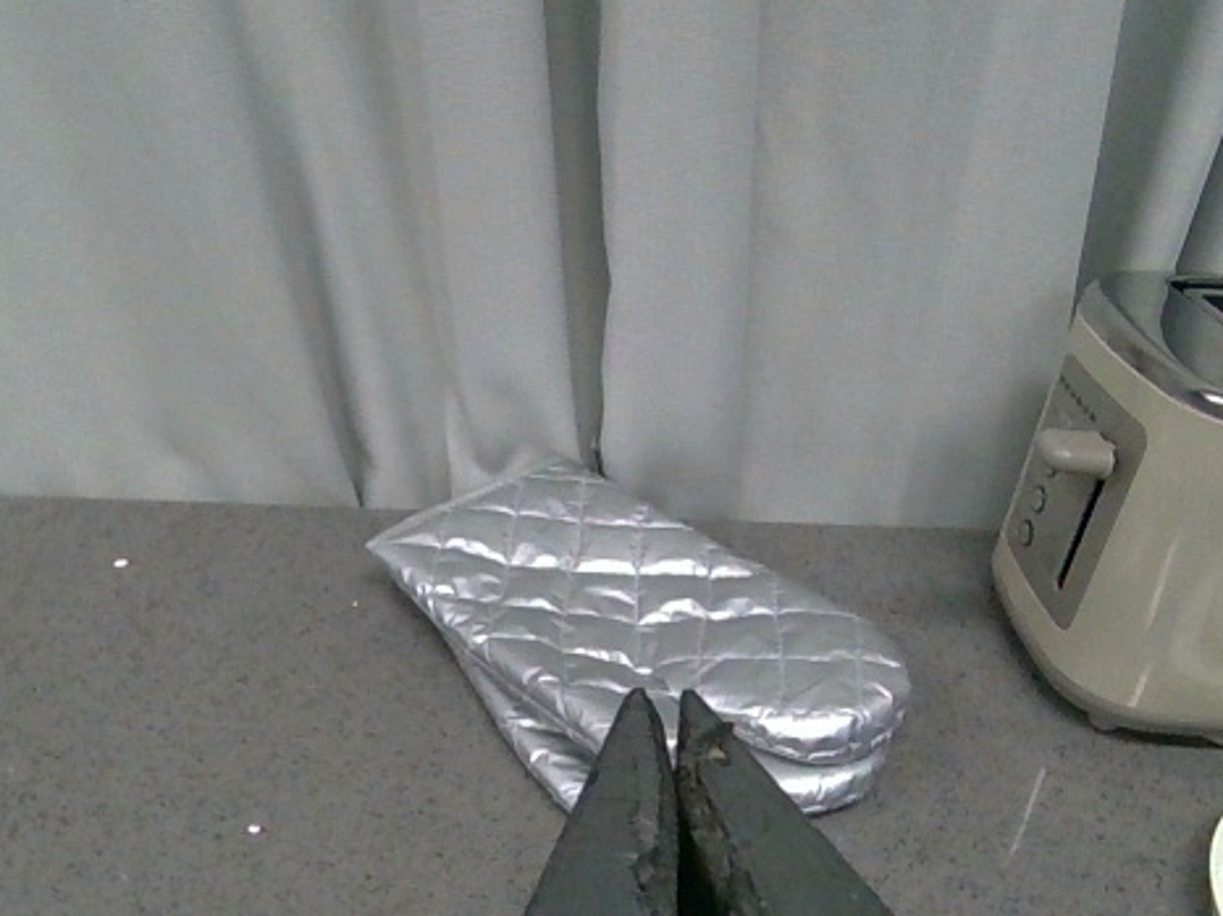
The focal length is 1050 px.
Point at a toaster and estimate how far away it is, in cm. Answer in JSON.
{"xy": [1192, 536], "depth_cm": 44.4}
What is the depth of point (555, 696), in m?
0.461
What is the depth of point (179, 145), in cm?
54.8
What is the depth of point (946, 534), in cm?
66.7
